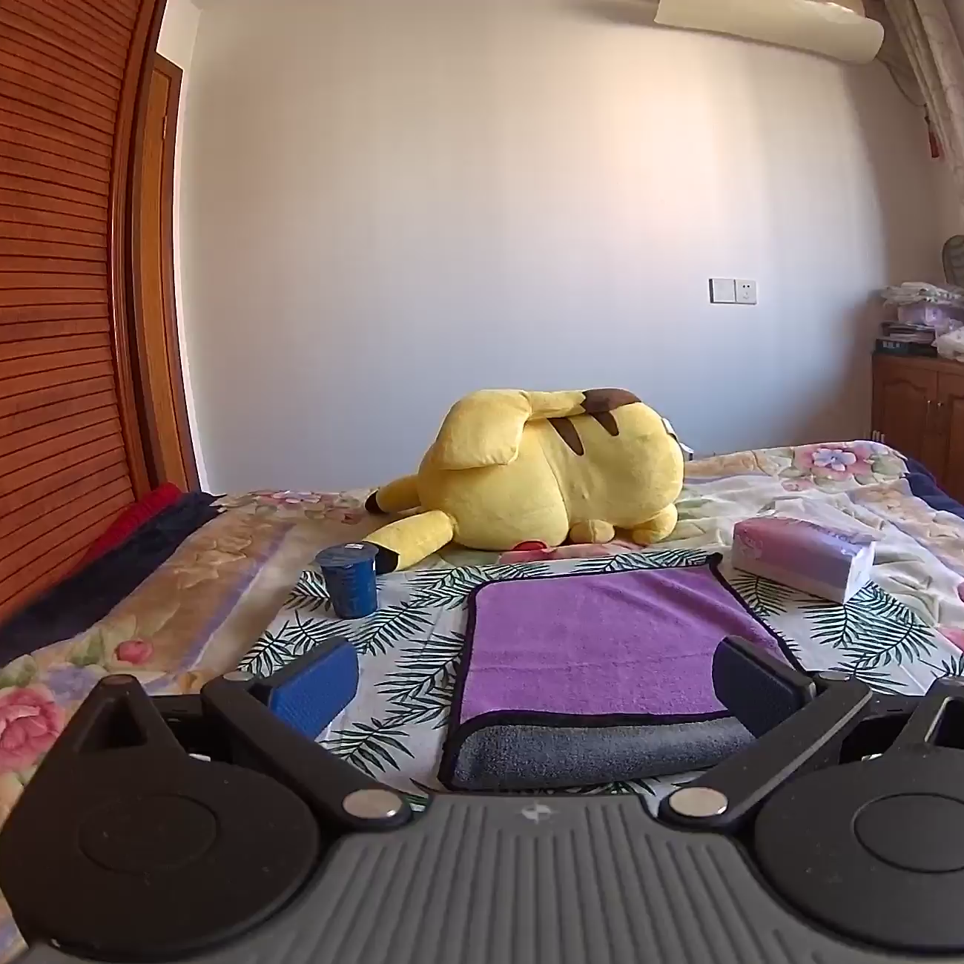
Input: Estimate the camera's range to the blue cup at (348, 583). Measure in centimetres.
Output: 52.5 centimetres
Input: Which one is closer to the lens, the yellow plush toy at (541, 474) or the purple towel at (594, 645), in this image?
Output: the purple towel
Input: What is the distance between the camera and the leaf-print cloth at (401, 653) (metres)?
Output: 0.478 metres
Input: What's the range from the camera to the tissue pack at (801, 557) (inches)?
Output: 21.0 inches
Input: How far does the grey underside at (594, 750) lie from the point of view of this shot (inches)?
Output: 12.5 inches
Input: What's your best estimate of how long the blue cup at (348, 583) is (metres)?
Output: 0.078 metres
